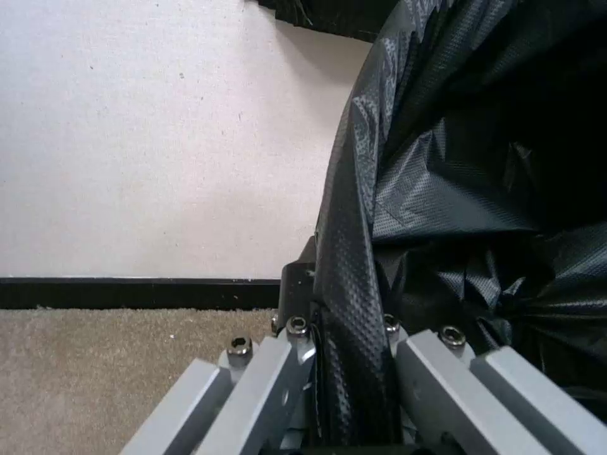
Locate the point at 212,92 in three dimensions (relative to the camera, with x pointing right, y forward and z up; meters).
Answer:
(-0.121, 0.416, 0.140)

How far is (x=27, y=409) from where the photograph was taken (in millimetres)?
444

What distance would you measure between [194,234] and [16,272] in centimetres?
29.6

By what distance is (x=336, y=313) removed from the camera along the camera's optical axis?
0.104 m

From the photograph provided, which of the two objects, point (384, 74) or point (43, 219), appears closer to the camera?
point (384, 74)

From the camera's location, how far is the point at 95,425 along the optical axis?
1.449ft

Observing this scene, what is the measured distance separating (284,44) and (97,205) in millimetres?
341

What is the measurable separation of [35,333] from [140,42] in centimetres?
42.1

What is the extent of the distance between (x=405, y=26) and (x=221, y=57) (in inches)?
12.52

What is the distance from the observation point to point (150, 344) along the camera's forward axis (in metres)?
0.531

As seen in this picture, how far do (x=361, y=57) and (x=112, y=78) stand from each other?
32.6 centimetres

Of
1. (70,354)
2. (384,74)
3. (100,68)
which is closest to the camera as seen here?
(384,74)

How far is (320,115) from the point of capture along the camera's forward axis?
447 mm

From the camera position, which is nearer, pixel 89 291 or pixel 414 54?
pixel 414 54

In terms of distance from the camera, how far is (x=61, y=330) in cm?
52.6

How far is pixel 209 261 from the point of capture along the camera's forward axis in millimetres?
549

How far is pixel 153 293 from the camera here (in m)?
0.559

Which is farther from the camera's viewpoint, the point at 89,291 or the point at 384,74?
the point at 89,291

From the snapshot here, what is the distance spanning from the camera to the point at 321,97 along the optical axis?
0.435 metres

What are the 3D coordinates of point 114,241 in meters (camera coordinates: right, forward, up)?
(-0.310, 0.506, -0.014)

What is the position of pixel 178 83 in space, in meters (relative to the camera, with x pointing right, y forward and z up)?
(-0.164, 0.406, 0.146)

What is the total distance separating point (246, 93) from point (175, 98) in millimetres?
95

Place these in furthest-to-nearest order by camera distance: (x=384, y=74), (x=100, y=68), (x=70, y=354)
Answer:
(x=70, y=354) > (x=100, y=68) > (x=384, y=74)
